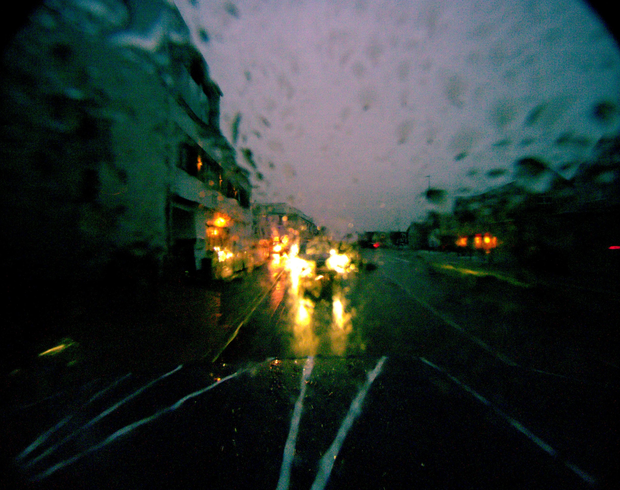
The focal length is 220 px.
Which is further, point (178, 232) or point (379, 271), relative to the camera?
point (379, 271)

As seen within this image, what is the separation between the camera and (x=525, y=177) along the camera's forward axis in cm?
3599

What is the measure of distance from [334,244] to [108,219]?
93.3 feet

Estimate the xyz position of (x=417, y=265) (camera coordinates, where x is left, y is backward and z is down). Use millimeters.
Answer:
(-7060, -14533, 1200)

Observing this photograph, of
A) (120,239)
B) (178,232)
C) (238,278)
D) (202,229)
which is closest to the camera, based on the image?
(120,239)

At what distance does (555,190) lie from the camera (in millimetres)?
32112

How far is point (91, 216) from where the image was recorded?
7.74 meters

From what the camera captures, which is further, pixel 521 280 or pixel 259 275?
pixel 259 275

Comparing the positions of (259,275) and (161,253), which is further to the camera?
(259,275)

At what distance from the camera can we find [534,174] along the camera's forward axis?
34338mm

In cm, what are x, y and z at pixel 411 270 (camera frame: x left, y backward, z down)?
(-561, -1221, 129)

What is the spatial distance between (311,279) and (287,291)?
1.14 m

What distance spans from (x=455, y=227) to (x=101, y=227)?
57619 millimetres

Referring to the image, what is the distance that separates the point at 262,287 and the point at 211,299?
216cm

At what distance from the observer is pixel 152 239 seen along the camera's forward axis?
24.9 ft

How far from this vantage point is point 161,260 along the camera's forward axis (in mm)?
7801

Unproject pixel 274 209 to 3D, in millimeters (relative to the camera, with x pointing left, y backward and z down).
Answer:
(10238, -60216, -10542)

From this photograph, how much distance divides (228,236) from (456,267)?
14424 mm

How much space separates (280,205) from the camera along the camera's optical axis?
5995 centimetres

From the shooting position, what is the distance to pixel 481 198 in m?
46.2

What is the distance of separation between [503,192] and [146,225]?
5102 centimetres

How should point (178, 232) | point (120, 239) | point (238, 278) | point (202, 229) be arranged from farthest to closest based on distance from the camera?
1. point (202, 229)
2. point (178, 232)
3. point (238, 278)
4. point (120, 239)

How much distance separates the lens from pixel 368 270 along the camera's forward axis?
12.8 meters
